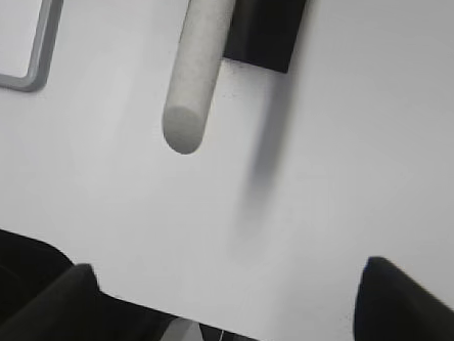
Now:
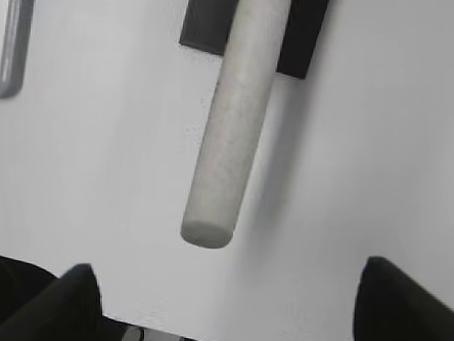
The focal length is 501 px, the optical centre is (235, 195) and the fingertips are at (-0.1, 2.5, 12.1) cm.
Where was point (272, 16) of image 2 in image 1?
out of view
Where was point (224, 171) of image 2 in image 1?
[195, 63]
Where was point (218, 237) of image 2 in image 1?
[191, 128]
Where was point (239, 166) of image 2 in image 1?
[207, 58]
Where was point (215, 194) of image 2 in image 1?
[187, 81]
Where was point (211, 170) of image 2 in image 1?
[184, 62]
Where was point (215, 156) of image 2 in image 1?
[188, 50]
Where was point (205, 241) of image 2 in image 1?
[181, 139]
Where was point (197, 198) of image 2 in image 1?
[174, 88]
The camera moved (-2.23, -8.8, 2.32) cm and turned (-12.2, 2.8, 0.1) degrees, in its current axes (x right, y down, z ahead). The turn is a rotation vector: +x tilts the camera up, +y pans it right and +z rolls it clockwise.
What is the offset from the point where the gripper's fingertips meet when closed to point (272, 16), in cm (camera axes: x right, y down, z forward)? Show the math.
Same point in image 1: out of view, so can't triangulate
Depth: about 16.2 cm
Right of the camera = (x - centre x) * depth / focal length = (272 - 235) * 16.2 / 501 = 1.2 cm
Down from the camera = (y - centre y) * depth / focal length = (16 - 195) * 16.2 / 501 = -5.8 cm
Offset = (right, down, depth) - fingertips = (1.2, -5.8, 16.2) - (-0.1, 2.5, 12.1) = (1.3, -8.3, 4.1) cm
Between the fingers? no
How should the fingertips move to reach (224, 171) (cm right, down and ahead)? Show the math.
Same point in image 1: (195, 63)
Lens distortion: small
Without the rotation = (195, 63) rotated by (12.2, -2.8, -0.1) degrees = (165, -61)
Disparity in y = -61 - 171 = -232 px
Pixels from centre = -61 - 195 = -256 px
Depth = (focal length * move down - pixels from centre * move ahead) / disparity = (501 * (-8.8) - (-256) * 2.32) / (-232) = (-4408.8 - (-593.92)) / (-232) = -3814.88 / (-232) = 16.4 cm
Right of the camera = (x - centre x) * depth / focal length = (224 - 235) * 16.4 / 501 = -0.4 cm
Down from the camera = (y - centre y) * depth / focal length = (171 - 195) * 16.4 / 501 = -0.8 cm
Offset = (right, down, depth) - fingertips = (-0.4, -0.8, 16.4) - (-0.1, 2.5, 12.1) = (-0.3, -3.3, 4.3) cm
Between the fingers? no
